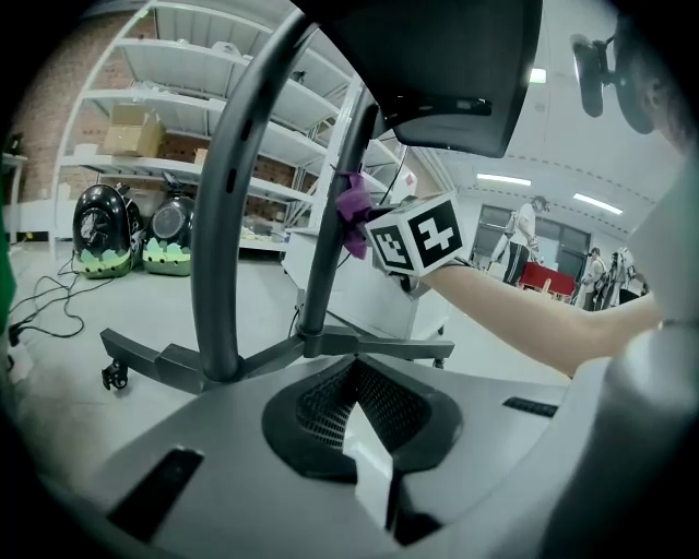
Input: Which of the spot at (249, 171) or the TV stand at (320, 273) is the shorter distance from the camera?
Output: Looks like the spot at (249, 171).
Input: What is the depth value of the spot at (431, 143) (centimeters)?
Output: Roughly 29.9 cm from the viewpoint.
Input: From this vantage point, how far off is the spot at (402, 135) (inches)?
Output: Roughly 12.2 in from the viewpoint.
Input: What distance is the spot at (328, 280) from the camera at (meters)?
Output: It's roughly 0.311 m from the lens.
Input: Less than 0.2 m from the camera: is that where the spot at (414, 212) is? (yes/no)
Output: yes
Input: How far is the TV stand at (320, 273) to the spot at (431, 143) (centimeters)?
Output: It's about 39.0 cm.
